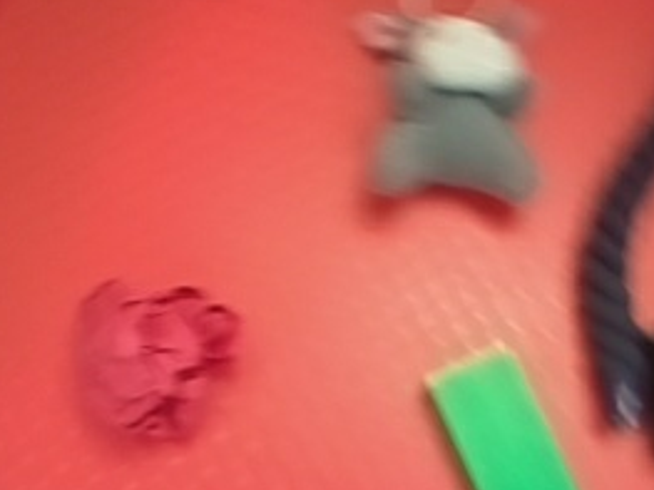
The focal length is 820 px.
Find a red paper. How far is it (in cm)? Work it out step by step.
Pixel: (152, 354)
Edges: (78, 357), (231, 371)
Size in pixels = sqrt((231 - 78)^2 + (371 - 357)^2) = 154 px
Real size: about 5.0 cm
Depth = focal length * real size / size in pixels = 820 * 5.0 / 154 = 26.6 cm
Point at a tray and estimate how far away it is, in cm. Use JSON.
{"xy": [98, 23], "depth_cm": 28.9}
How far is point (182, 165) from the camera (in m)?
0.282
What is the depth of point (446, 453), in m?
0.272
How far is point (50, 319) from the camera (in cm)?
27.1
